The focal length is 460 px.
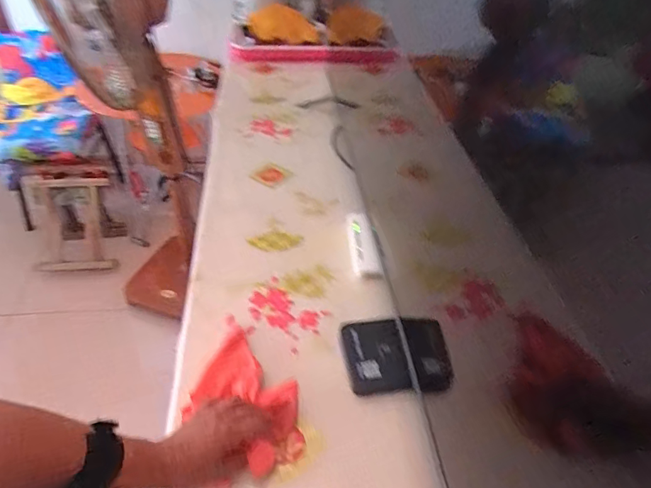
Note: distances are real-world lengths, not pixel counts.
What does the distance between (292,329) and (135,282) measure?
1.20m

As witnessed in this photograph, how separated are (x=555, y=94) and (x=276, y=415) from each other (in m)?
2.19

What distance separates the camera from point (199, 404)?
56.0cm

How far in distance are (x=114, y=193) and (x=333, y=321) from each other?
1.66 meters

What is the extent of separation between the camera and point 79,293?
1.72m

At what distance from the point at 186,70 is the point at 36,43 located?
0.54 m

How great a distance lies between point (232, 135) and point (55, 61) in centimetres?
104.3

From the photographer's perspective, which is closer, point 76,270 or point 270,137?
point 270,137

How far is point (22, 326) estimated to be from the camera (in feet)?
5.50

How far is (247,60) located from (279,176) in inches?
24.64

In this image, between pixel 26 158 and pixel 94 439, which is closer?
pixel 94 439

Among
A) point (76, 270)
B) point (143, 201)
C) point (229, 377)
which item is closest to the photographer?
point (229, 377)

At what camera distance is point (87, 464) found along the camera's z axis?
41.7 centimetres

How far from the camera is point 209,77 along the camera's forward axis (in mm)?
1708

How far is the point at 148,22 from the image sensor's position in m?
1.13

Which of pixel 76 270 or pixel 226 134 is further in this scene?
pixel 76 270

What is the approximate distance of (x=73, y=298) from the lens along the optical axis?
1701 mm

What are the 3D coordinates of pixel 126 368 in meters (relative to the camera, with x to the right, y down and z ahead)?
(-0.716, 0.451, 1.658)

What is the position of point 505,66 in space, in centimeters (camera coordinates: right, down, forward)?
(57.1, -56.5, 146.0)

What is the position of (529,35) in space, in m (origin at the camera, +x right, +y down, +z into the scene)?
(0.600, -0.615, 1.354)

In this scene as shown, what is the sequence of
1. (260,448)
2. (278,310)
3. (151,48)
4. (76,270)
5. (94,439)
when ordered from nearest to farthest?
(94,439) < (260,448) < (278,310) < (151,48) < (76,270)

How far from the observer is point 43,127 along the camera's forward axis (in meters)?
1.72

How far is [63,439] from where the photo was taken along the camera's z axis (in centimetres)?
38.7
